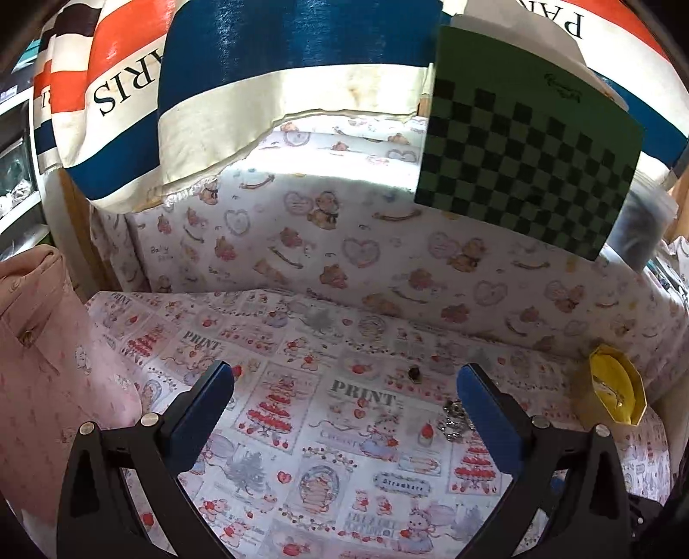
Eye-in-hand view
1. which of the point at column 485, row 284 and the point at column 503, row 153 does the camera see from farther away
the point at column 485, row 284
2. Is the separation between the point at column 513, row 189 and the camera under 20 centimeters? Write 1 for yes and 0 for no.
1
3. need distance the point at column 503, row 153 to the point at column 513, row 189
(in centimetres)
Looks like 2.7 centimeters.
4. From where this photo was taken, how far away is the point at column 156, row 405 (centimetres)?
It's about 17.8 centimeters away.
